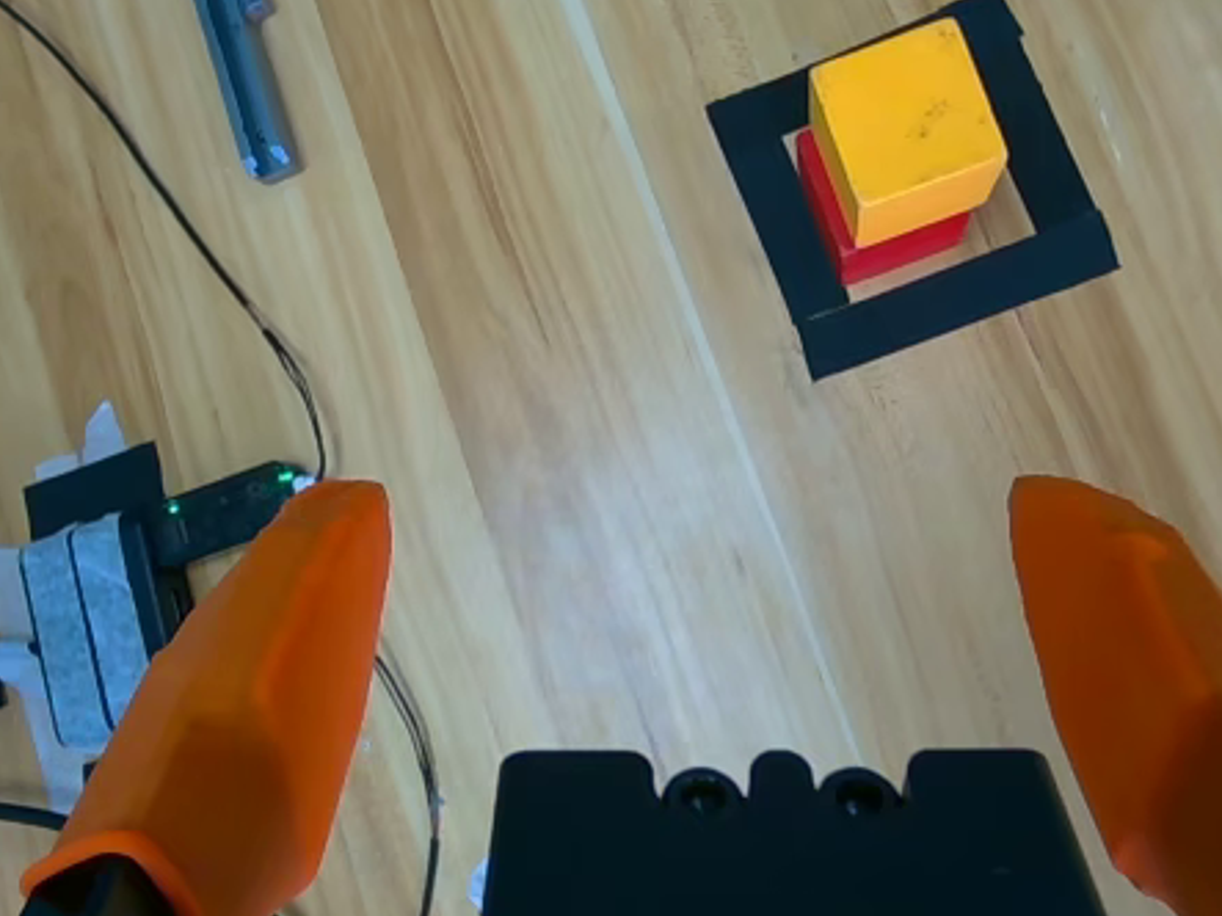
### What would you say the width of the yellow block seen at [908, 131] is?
4.3 centimeters

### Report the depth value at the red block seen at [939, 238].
32.8 centimeters

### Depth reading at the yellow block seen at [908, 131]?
27.3 centimeters

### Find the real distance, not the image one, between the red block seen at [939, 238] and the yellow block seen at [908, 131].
6.1 centimeters

